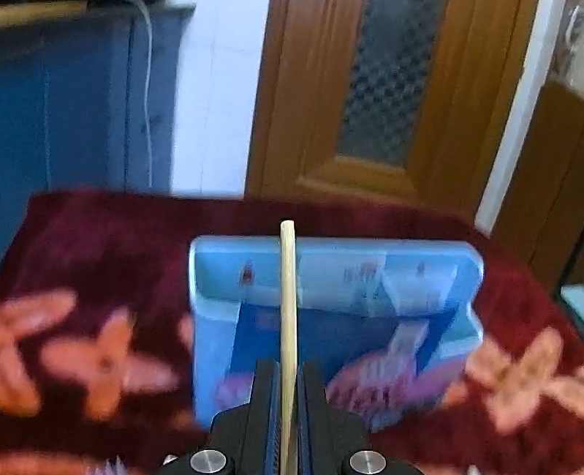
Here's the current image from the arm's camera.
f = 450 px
The blue organizer box seen at x=215, y=339 and the wooden chopstick seen at x=286, y=296 differ in depth, and the closer of them is the wooden chopstick.
A straight line from the blue organizer box seen at x=215, y=339 to the wooden chopstick seen at x=286, y=296 would be 11 centimetres long.
The spot at x=137, y=50 has a depth from the camera of 111 centimetres.
